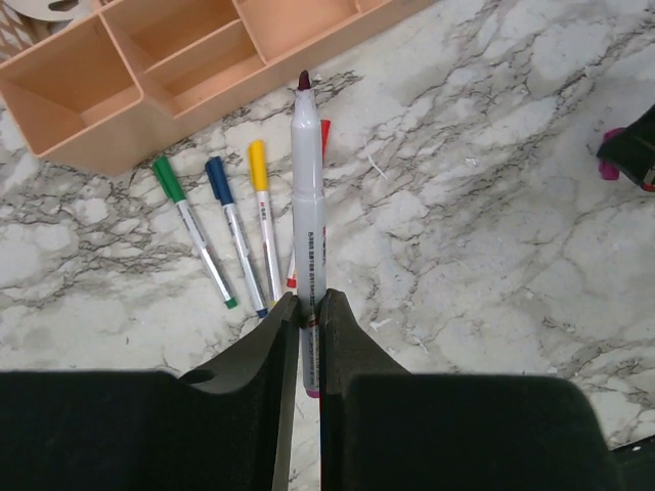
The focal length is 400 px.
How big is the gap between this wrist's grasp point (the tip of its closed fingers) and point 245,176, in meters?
0.219

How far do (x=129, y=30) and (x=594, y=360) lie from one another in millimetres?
445

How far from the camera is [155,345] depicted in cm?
34.8

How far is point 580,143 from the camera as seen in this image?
33.2cm

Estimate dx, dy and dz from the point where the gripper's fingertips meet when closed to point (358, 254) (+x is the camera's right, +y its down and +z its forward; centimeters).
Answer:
(3.0, -1.6, 19.2)

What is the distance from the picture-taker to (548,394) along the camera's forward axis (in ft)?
0.109

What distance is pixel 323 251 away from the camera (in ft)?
0.411

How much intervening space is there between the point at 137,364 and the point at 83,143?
19.1 centimetres

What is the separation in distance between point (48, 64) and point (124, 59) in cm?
6.5

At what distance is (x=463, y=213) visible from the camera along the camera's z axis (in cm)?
33.7

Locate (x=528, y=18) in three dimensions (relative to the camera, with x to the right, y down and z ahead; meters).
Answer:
(0.164, -0.193, 0.330)

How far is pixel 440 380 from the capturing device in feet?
0.111

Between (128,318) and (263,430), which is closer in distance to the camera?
(263,430)

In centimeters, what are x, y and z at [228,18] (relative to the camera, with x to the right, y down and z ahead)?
(-8.0, -18.1, 31.0)

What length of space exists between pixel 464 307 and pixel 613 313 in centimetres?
12.7

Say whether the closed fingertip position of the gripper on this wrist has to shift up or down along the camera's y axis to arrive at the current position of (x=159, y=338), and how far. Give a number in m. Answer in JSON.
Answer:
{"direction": "down", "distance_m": 0.058}

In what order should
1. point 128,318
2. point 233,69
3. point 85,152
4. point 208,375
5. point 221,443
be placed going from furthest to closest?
1. point 128,318
2. point 233,69
3. point 85,152
4. point 208,375
5. point 221,443

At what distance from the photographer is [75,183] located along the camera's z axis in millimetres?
345

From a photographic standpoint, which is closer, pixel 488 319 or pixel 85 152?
pixel 85 152

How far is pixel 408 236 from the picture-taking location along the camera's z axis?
33.9 cm

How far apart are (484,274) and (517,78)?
16.6 cm

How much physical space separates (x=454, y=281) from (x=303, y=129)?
26.7cm

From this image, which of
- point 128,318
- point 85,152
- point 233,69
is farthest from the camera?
point 128,318

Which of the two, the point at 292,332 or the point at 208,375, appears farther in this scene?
the point at 292,332

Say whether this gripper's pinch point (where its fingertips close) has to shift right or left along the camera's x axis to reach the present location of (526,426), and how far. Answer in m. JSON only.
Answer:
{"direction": "right", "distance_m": 0.023}

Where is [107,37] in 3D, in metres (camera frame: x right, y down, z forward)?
(-0.154, -0.147, 0.273)

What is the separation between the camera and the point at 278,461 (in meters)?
0.088
